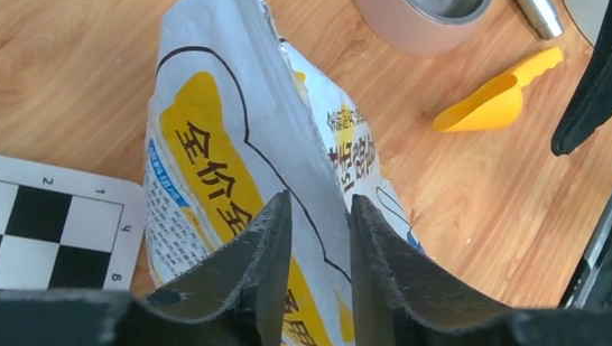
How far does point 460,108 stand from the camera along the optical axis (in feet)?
1.558

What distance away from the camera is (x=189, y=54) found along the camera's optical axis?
169 mm

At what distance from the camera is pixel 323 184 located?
0.502 feet

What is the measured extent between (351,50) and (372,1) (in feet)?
0.176

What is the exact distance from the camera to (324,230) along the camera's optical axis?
0.511 ft

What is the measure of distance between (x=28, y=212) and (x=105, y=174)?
0.194ft

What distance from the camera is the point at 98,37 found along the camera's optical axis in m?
0.396

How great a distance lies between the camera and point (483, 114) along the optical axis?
1.510ft

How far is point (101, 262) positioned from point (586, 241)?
1.721ft

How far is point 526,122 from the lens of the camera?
0.557 metres

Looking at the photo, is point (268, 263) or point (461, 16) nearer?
point (268, 263)

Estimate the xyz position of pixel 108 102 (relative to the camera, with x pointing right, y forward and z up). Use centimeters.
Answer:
(-16.0, 39.4, 5.7)

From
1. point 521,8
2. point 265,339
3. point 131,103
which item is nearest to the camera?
point 265,339

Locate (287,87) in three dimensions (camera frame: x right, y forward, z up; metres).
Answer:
(-0.006, 0.152, 0.027)

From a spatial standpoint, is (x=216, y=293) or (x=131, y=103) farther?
(x=131, y=103)

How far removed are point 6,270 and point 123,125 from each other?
133mm

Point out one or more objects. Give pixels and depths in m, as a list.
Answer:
- pink feeder [367,0]: 0.480 m

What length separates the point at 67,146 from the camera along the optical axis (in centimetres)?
37.9
